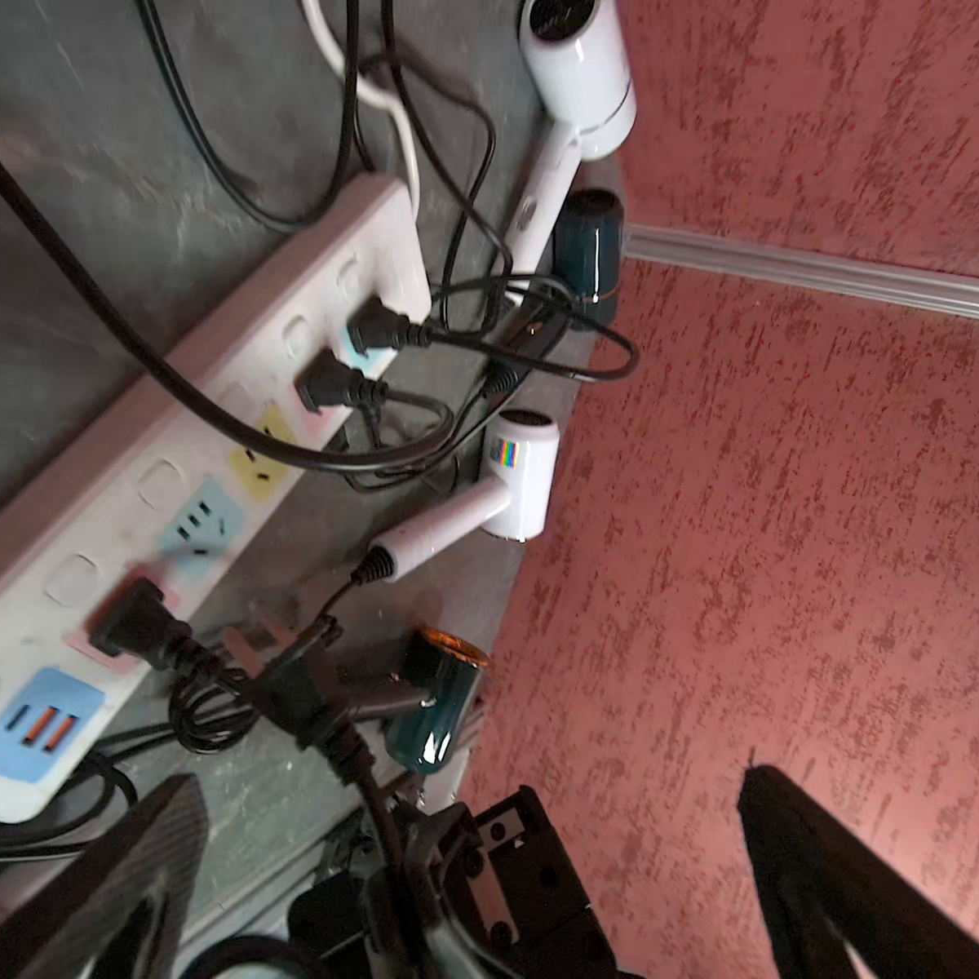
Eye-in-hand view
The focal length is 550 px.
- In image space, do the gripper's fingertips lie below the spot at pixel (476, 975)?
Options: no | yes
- no
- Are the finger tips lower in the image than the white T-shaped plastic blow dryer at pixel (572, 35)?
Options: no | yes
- yes
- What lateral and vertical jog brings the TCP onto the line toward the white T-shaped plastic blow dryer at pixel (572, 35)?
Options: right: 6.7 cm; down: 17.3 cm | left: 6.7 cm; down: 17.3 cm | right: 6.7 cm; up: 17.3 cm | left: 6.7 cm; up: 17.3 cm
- right: 6.7 cm; up: 17.3 cm
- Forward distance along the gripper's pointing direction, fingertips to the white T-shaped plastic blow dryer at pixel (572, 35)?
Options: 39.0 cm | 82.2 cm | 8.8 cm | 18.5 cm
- 39.0 cm
